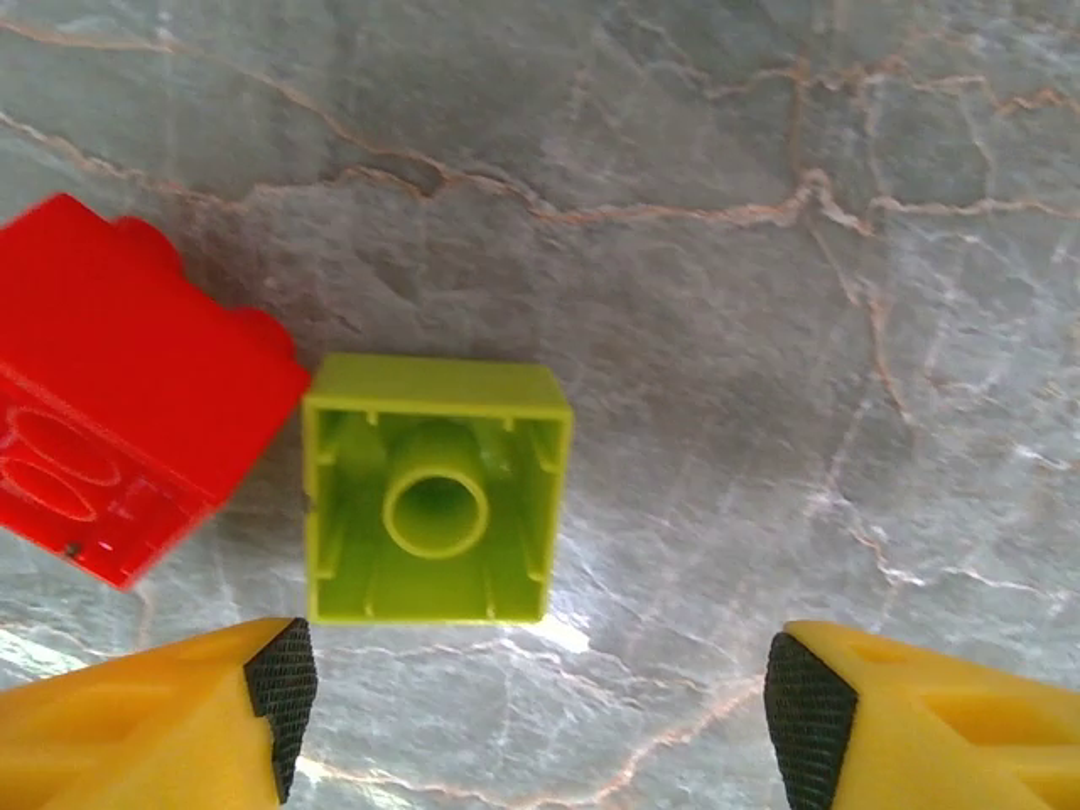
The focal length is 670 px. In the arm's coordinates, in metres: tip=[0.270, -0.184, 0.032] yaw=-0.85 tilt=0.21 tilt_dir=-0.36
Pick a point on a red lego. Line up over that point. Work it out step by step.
Red lego: pixel (118, 397)
Going straight down, the gripper lands at: (517, 566)
Error right in the image ~ -0.043 m
Error up in the image ~ 0.044 m
Image right, in the arm's axes = (cos(yaw), sin(yaw)) = (cos(-0.85), sin(-0.85)) = (0.660, -0.751)
Image up, in the arm's axes = (-sin(yaw), cos(yaw)) = (0.751, 0.660)
Move = error right * image right + error up * image up = -0.043 * (0.660, -0.751) + 0.044 * (0.751, 0.660) = (0.005, 0.061) m
New position = tip + move = (0.270, -0.184) + (0.005, 0.061) = (0.275, -0.123) m
Length of the move = sqrt(0.005**2 + 0.061**2) = 0.061 m
Lined up already (within 0.02 m)? 0.061 >= 0.02, so no
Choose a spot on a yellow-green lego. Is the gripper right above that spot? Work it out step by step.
Yellow-green lego: pixel (436, 491)
Going straight down, the gripper lands at: (517, 566)
Error right in the image ~ -0.013 m
Error up in the image ~ 0.023 m
Image right, in the arm's axes = (cos(yaw), sin(yaw)) = (cos(-0.85), sin(-0.85)) = (0.660, -0.751)
Image up, in the arm's axes = (-sin(yaw), cos(yaw)) = (0.751, 0.660)
Move = error right * image right + error up * image up = -0.013 * (0.660, -0.751) + 0.023 * (0.751, 0.660) = (0.009, 0.025) m
New position = tip + move = (0.270, -0.184) + (0.009, 0.025) = (0.279, -0.159) m
Length of the move = sqrt(0.009**2 + 0.025**2) = 0.027 m
Lined up (within 0.02 m)? 0.027 >= 0.02, so no
